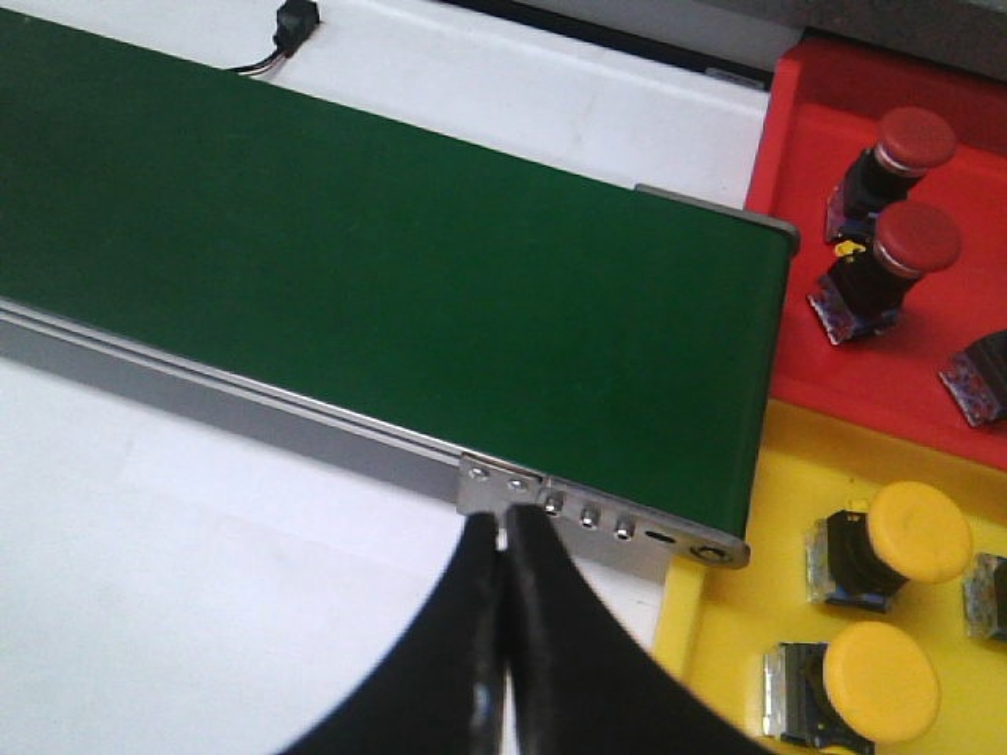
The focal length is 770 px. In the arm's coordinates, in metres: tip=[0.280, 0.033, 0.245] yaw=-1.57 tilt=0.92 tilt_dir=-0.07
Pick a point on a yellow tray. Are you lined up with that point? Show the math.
Yellow tray: pixel (726, 617)
Going straight down, the gripper lands at: (468, 743)
Error right in the image: about 0.111 m
Error up in the image: about 0.048 m
Image right, in the arm's axes = (cos(yaw), sin(yaw)) = (cos(-1.57), sin(-1.57)) = (0.001, -1.000)
Image up, in the arm's axes = (-sin(yaw), cos(yaw)) = (1.000, 0.001)
Move = error right * image right + error up * image up = 0.111 * (0.001, -1.000) + 0.048 * (1.000, 0.001) = (0.048, -0.111) m
New position = tip + move = (0.280, 0.033) + (0.048, -0.111) = (0.328, -0.078) m
Length of the move = sqrt(0.048^2 + (-0.111)^2) = 0.121 m
Lined up (within 0.02 m)? 0.121 >= 0.02, so no
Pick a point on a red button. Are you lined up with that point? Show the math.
Red button: pixel (918, 235)
Going straight down, the gripper lands at: (468, 743)
Error right in the image: about 0.195 m
Error up in the image: about 0.194 m
Image right, in the arm's axes = (cos(yaw), sin(yaw)) = (cos(-1.57), sin(-1.57)) = (0.001, -1.000)
Image up, in the arm's axes = (-sin(yaw), cos(yaw)) = (1.000, 0.001)
Move = error right * image right + error up * image up = 0.195 * (0.001, -1.000) + 0.194 * (1.000, 0.001) = (0.194, -0.195) m
New position = tip + move = (0.280, 0.033) + (0.194, -0.195) = (0.474, -0.162) m
Length of the move = sqrt(0.194^2 + (-0.195)^2) = 0.275 m
Lined up (within 0.02 m)? 0.275 >= 0.02, so no
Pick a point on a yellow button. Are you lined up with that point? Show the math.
Yellow button: pixel (883, 688)
Going straight down, the gripper lands at: (468, 743)
Error right in the image: about 0.134 m
Error up in the image: about 0.008 m
Image right, in the arm's axes = (cos(yaw), sin(yaw)) = (cos(-1.57), sin(-1.57)) = (0.001, -1.000)
Image up, in the arm's axes = (-sin(yaw), cos(yaw)) = (1.000, 0.001)
Move = error right * image right + error up * image up = 0.134 * (0.001, -1.000) + 0.008 * (1.000, 0.001) = (0.008, -0.134) m
New position = tip + move = (0.280, 0.033) + (0.008, -0.134) = (0.288, -0.101) m
Length of the move = sqrt(0.008^2 + (-0.134)^2) = 0.134 m
Lined up (within 0.02 m)? 0.134 >= 0.02, so no
